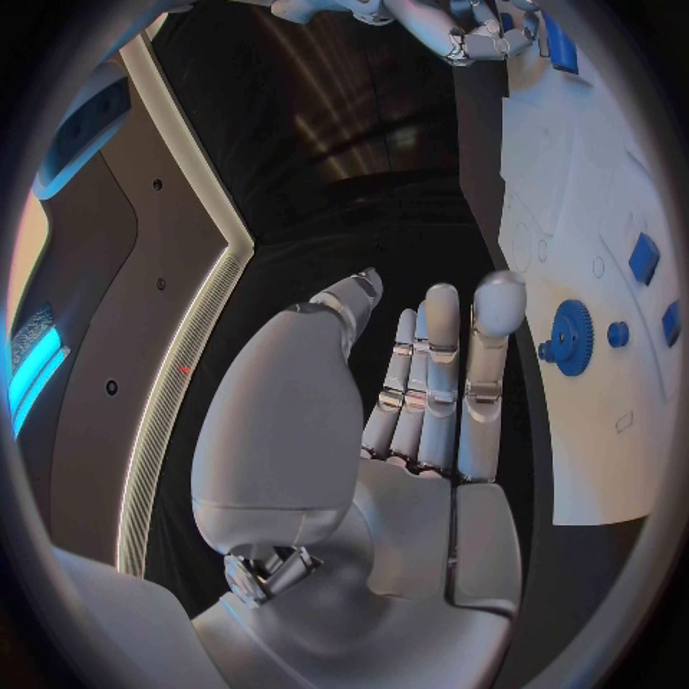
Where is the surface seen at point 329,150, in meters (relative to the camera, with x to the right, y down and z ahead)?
(-0.117, -1.046, 1.053)

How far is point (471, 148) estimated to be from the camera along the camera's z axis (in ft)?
1.150

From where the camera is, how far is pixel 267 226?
162.7 centimetres

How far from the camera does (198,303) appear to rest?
119.9 cm

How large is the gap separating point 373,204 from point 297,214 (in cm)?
67.4

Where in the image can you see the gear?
(572, 338)

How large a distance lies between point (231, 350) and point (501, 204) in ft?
4.195

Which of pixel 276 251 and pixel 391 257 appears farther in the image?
pixel 276 251

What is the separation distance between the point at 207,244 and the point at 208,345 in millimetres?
693

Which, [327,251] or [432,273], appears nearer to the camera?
[432,273]

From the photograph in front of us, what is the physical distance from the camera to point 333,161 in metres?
1.109

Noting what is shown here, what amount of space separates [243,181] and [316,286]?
46.68 inches

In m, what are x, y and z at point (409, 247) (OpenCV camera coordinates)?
(0.313, -0.388, 0.895)

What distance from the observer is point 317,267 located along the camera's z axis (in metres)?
1.106

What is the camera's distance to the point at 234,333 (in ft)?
3.672

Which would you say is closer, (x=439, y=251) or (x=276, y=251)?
(x=439, y=251)

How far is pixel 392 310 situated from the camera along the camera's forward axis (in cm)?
75.6

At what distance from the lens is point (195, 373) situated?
43.11 inches
